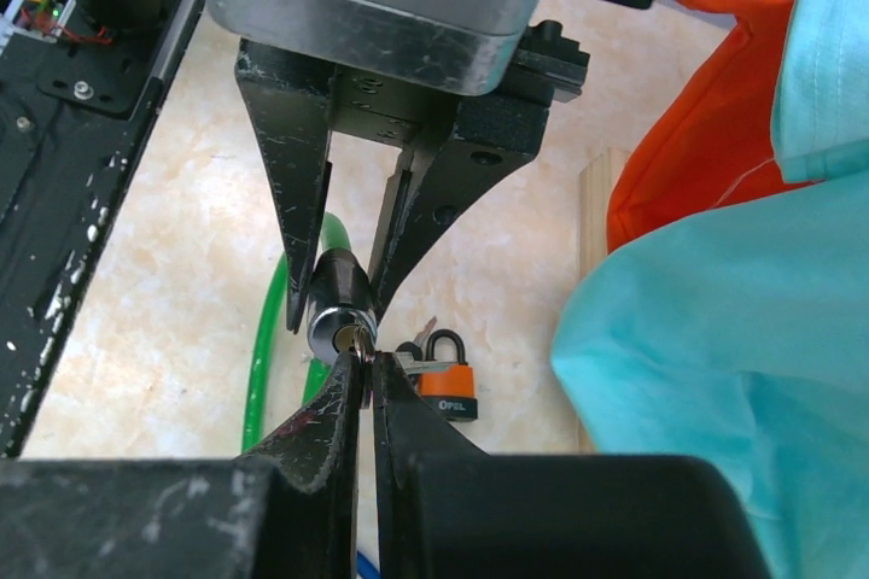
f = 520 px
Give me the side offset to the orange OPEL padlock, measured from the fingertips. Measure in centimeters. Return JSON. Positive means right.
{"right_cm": 4.8}

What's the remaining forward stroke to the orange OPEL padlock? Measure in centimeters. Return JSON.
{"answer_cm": 12.1}

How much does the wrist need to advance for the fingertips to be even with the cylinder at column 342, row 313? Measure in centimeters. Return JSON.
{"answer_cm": 1.4}

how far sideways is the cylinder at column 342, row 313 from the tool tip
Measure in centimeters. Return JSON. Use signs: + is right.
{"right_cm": -0.9}

